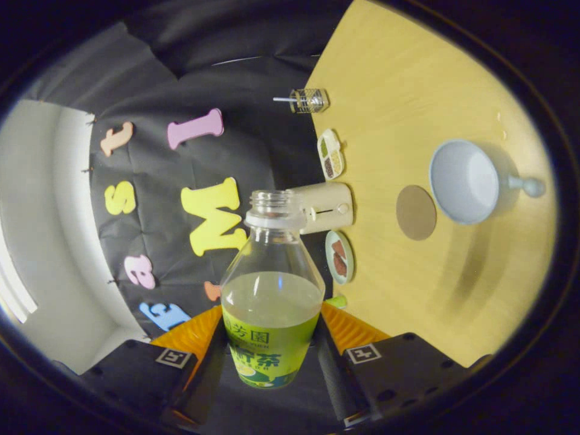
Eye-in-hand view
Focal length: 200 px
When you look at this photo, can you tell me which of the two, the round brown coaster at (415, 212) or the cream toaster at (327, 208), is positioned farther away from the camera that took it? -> The cream toaster.
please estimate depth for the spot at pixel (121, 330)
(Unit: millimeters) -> 795 mm.
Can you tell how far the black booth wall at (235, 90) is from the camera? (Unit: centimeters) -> 64.8 cm.
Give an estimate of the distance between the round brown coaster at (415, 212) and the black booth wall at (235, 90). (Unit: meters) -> 0.842 m.
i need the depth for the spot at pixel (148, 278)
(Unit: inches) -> 29.7 in.
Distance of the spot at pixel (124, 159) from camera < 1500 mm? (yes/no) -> Yes.
